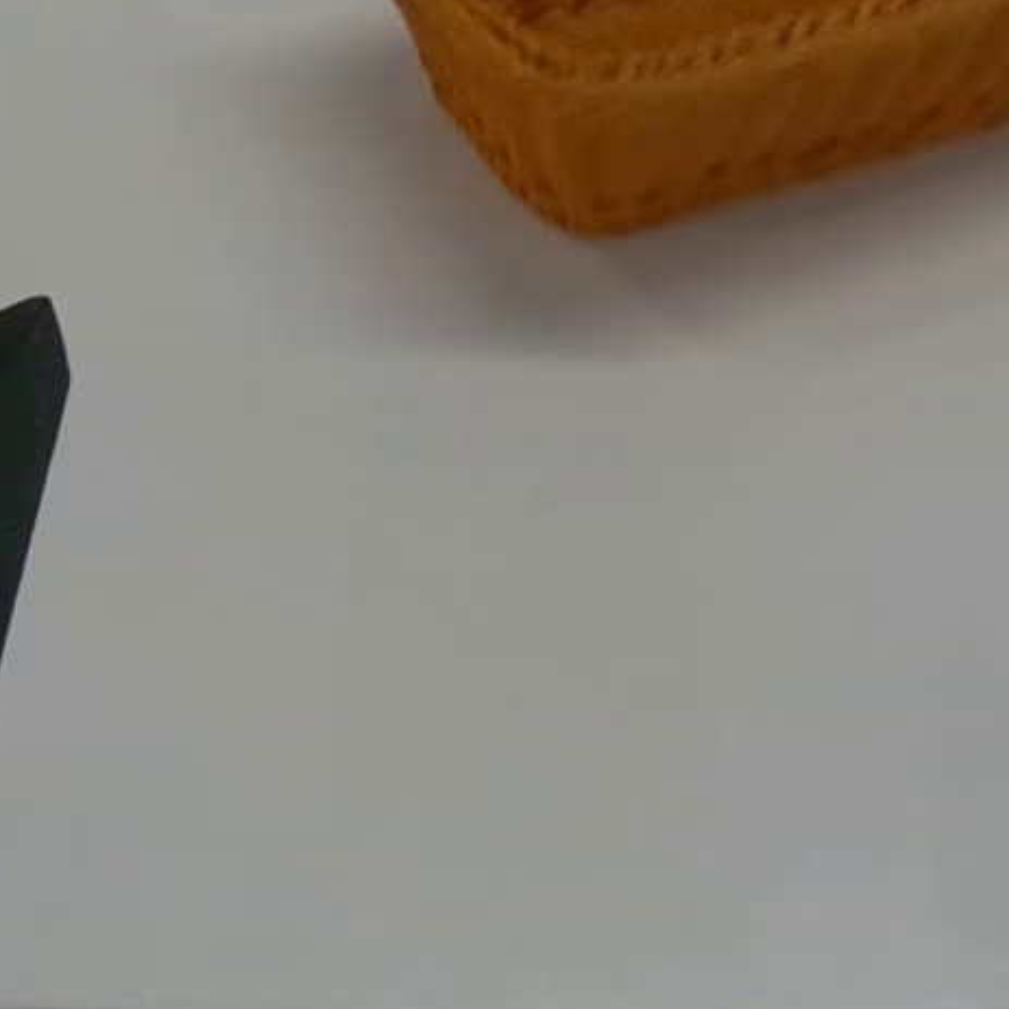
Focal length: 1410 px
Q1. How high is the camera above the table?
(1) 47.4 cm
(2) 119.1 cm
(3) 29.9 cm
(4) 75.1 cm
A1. (3)

